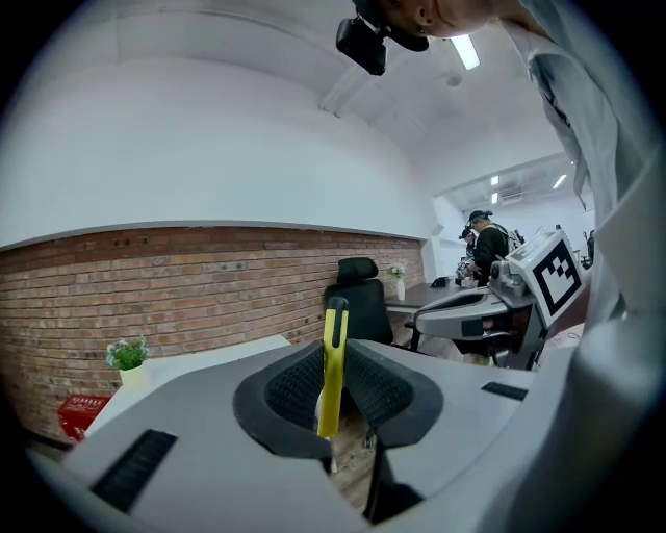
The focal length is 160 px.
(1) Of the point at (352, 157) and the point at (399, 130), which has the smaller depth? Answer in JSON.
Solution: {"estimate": "point at (352, 157)"}
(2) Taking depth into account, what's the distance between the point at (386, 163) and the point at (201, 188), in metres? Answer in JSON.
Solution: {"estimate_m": 2.19}
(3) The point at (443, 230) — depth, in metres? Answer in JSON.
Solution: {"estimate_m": 2.56}
